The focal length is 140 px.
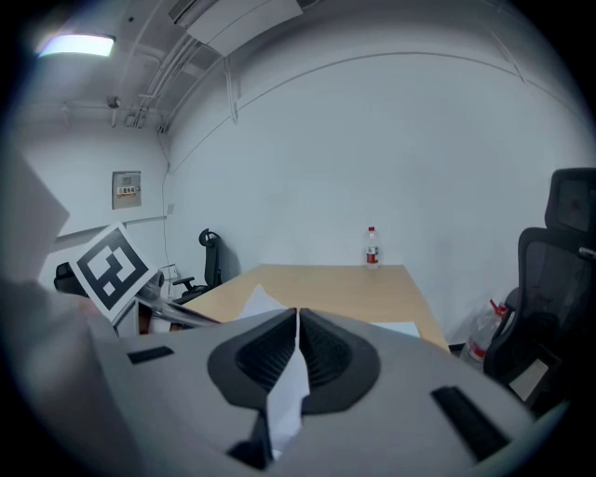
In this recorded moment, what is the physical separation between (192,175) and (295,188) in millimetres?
1374

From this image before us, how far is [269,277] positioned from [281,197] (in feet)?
1.71

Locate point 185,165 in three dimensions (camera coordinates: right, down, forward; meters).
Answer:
(-1.434, -0.926, 1.359)

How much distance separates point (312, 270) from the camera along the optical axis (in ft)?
2.72

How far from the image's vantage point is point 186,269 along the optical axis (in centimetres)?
180.2

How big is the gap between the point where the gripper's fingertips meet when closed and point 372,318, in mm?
404

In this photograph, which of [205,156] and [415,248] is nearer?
[415,248]

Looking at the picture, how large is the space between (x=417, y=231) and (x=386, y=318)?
20.70 inches

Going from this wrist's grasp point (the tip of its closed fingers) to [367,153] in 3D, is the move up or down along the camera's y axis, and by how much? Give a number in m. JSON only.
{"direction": "up", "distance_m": 0.516}

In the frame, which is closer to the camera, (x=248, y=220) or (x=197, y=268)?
(x=248, y=220)

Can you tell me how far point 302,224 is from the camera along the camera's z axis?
35.15 inches

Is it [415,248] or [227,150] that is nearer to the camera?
[415,248]

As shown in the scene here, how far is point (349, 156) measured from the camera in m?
0.69

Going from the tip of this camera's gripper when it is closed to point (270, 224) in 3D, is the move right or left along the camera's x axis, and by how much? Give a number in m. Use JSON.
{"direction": "left", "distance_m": 0.203}

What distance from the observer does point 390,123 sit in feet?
1.81

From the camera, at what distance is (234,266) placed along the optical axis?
126.6cm

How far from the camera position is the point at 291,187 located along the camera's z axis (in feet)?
2.86

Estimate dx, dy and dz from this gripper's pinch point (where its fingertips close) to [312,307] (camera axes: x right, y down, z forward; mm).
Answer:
(53, 199, 374)

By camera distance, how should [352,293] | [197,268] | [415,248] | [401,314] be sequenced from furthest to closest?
[197,268]
[415,248]
[352,293]
[401,314]

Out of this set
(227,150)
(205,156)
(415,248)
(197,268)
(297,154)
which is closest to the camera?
(415,248)

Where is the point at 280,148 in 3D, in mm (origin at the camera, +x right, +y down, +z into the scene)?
(-128, -606, 842)

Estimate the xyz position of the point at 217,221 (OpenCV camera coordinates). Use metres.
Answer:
(-0.801, -0.172, 1.246)

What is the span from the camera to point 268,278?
80.8 cm

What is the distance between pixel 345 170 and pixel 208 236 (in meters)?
1.23

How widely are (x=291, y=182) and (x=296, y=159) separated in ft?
0.48

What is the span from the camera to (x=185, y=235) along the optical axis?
1.62m

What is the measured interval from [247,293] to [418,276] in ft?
3.08
